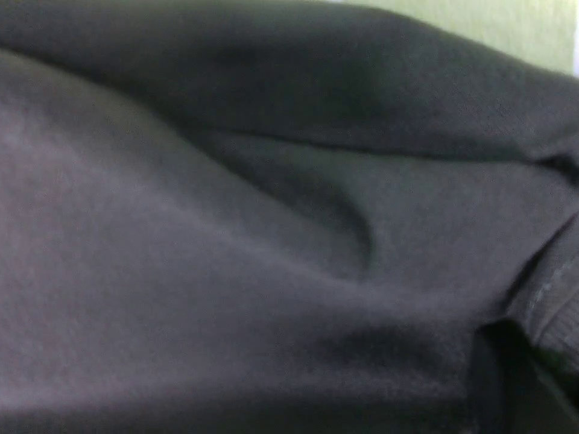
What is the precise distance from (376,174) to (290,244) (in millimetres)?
22

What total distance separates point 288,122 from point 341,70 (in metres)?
0.01

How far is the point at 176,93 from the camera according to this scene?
0.11 m

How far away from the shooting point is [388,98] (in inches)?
4.26

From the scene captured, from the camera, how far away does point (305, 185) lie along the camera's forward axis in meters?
0.11

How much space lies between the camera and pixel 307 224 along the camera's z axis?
0.363ft

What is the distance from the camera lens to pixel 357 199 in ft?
0.36

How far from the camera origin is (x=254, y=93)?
113 millimetres

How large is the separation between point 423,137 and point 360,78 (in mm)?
17

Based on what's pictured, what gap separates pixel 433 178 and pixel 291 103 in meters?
0.03

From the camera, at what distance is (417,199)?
0.353 ft

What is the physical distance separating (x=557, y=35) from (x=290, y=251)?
67 millimetres

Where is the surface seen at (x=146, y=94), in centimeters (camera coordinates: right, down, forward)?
(-2.9, -2.5, 11.4)

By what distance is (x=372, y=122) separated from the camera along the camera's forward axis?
0.11m

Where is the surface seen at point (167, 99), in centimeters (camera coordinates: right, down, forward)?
(-2.5, -2.4, 11.4)

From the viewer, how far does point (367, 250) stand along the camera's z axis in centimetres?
11.0

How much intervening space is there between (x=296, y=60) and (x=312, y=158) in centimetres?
2.0

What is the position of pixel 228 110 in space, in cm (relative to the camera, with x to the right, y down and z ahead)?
(-1.3, -2.2, 11.4)
